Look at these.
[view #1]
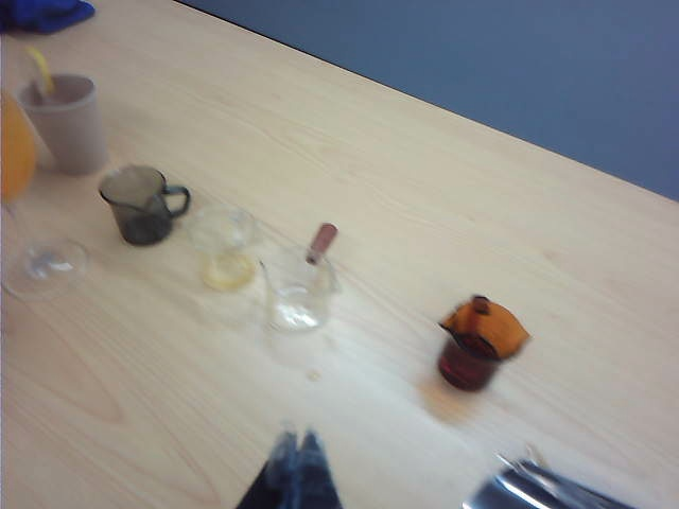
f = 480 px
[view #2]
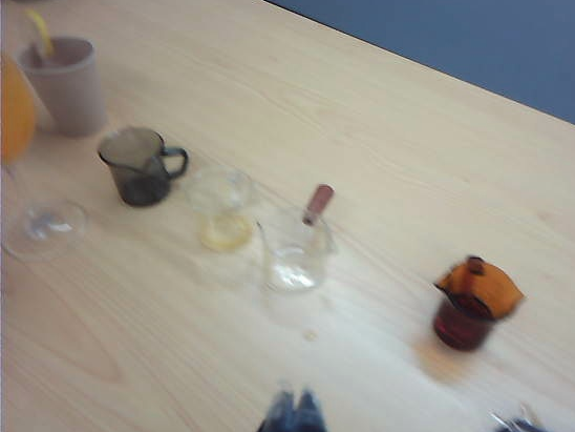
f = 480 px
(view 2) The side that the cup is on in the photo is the left.
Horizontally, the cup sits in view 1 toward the left.
